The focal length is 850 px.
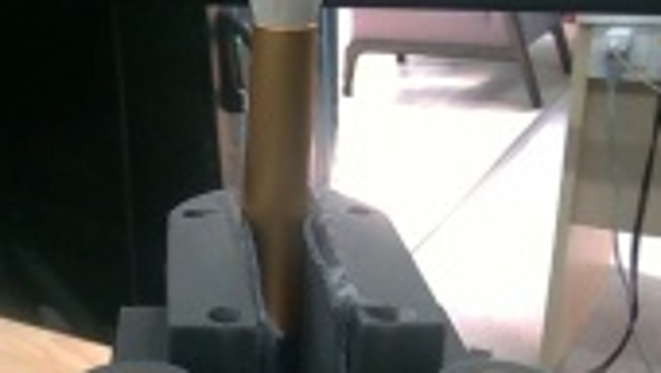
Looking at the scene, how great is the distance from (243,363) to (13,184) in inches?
66.20

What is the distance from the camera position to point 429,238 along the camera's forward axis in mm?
2318

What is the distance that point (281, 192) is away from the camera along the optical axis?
98 millimetres

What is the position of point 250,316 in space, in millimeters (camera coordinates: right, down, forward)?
(-8, 13, 82)

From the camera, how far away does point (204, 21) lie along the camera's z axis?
1544 millimetres

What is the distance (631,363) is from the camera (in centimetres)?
178.2

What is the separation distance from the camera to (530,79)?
3.428 metres

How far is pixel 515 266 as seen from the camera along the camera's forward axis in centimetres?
215.6

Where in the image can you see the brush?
(281, 122)

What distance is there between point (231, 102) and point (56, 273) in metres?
0.504

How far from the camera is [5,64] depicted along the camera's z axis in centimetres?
153.2

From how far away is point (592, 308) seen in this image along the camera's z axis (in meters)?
1.797

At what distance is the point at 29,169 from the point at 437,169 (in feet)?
4.988

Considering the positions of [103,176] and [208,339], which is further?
[103,176]

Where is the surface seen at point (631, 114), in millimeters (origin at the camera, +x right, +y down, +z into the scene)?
(475, -109, 1448)

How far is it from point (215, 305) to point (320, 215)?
0.074ft
